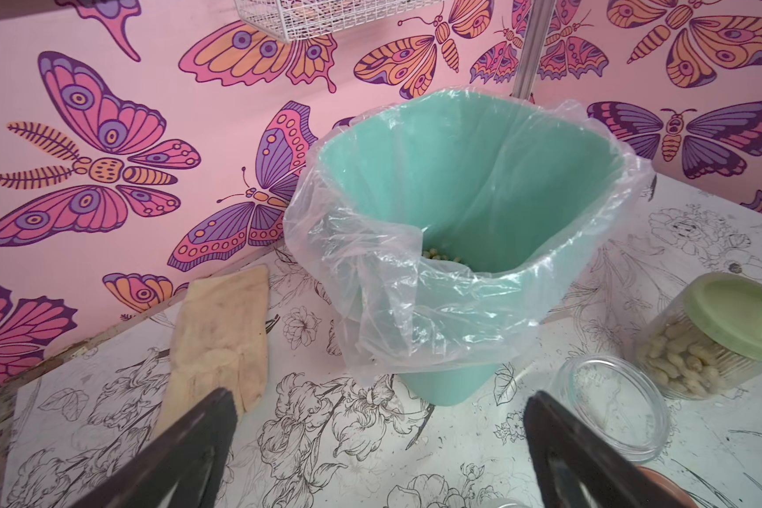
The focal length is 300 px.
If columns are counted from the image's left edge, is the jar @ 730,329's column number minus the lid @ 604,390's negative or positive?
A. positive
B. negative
A
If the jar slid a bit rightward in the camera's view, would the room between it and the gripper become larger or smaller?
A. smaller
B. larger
B
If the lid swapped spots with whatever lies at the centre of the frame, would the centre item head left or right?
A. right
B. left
A
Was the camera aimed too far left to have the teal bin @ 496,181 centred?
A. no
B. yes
B
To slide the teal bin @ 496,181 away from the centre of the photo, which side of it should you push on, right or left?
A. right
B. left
B
